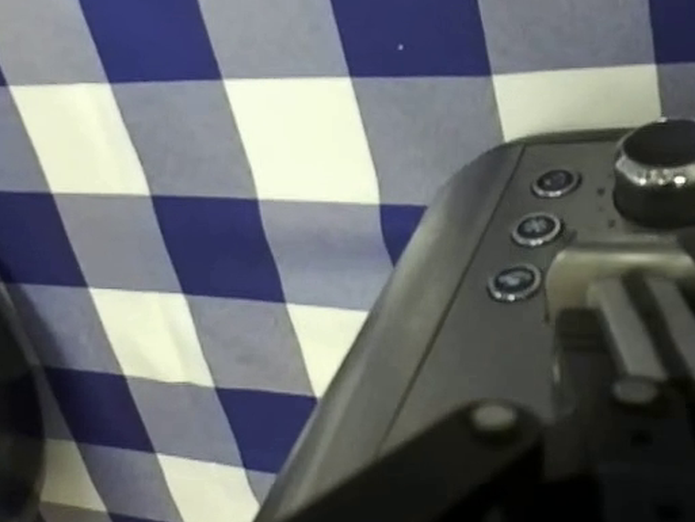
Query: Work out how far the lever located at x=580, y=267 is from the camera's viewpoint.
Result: 0.172 metres.
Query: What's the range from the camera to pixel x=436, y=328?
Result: 0.200 metres.
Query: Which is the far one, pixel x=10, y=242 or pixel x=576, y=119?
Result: Pixel x=10, y=242.
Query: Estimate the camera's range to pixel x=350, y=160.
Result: 0.303 metres.
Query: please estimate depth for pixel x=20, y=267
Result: 0.402 metres.
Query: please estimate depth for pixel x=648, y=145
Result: 0.207 metres.
